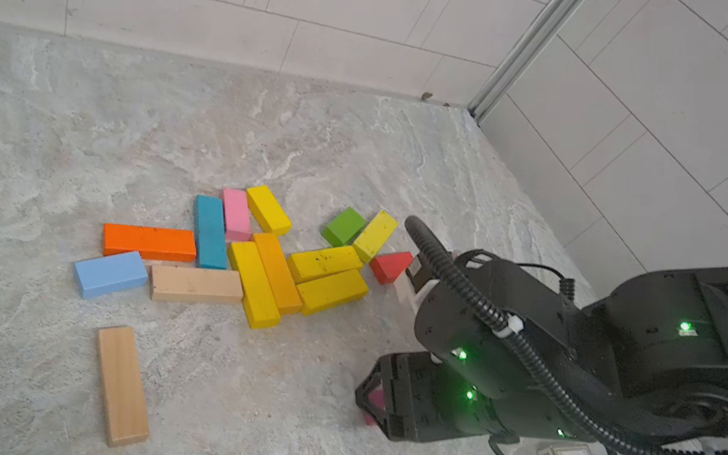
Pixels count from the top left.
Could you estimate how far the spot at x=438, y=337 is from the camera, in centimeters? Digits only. 31.0
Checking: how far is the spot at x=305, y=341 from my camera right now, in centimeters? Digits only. 46.6
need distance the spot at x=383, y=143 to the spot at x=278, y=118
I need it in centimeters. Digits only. 17.5
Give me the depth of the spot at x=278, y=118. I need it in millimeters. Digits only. 668
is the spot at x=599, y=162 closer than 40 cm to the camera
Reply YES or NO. NO
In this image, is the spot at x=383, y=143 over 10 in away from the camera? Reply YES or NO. YES
